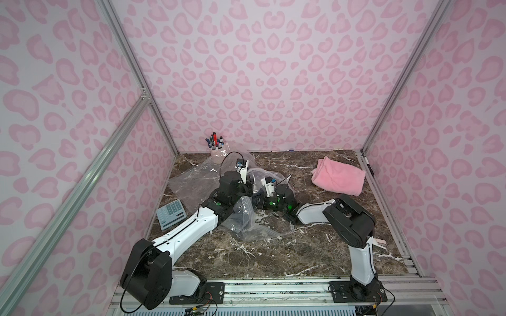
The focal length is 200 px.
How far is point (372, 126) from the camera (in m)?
1.134
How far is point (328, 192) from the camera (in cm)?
104.0
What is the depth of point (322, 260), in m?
0.827
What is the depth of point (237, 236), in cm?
88.1
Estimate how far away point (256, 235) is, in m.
0.901
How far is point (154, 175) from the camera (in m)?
1.051
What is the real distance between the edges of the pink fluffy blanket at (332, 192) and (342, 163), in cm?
19.0
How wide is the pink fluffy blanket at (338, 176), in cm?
25.4
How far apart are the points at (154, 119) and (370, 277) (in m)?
1.169
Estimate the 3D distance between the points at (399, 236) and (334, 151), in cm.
56.7
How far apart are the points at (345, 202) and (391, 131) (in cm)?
71.2
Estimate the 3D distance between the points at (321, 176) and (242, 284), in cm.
62.9
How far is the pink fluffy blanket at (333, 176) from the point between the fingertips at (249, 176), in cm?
49.2
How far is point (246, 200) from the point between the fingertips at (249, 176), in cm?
10.6
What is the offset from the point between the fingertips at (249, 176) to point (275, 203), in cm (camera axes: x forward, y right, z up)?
-2.0, 10.9, -11.6
